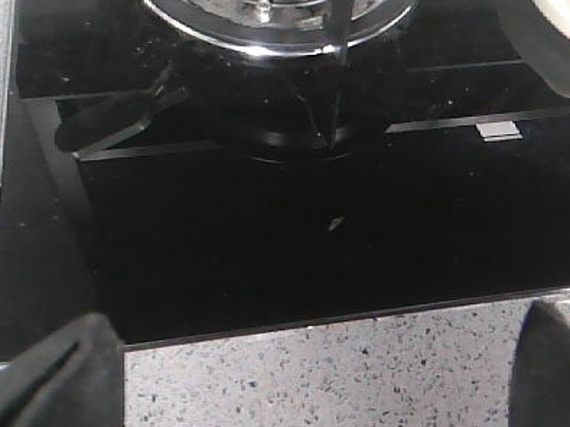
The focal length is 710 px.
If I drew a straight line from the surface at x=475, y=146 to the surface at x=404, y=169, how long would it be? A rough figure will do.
4 centimeters.
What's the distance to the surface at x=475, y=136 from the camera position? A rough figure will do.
35 centimeters.
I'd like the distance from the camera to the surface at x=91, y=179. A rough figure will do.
33 centimeters.
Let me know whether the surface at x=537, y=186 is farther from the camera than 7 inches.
Yep.
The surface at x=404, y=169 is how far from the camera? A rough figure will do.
34 centimeters.
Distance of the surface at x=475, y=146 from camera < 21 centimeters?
Nope.
